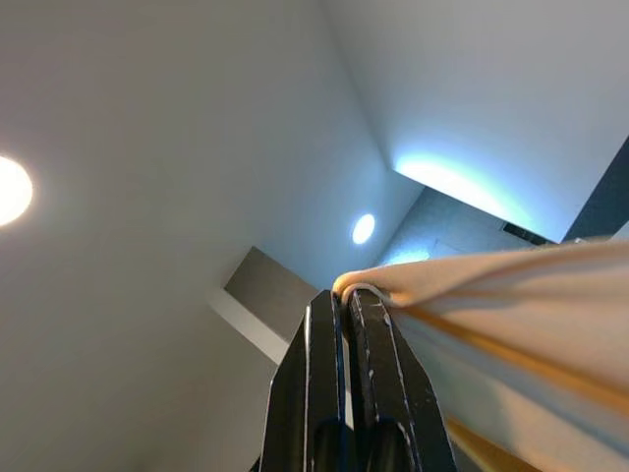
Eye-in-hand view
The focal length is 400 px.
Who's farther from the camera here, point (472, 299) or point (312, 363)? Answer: point (472, 299)
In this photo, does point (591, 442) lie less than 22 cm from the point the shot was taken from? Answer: yes
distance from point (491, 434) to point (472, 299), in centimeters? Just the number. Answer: 3.3
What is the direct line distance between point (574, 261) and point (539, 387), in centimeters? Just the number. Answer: 3.3
